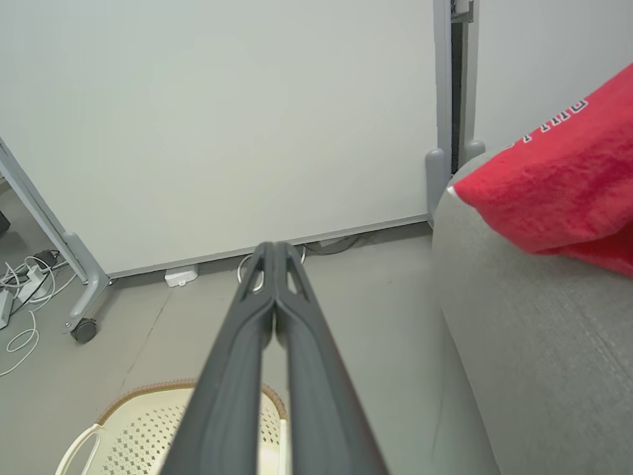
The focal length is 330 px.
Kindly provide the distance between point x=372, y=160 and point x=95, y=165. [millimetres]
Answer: 647mm
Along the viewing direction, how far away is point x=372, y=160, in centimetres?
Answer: 73.1cm
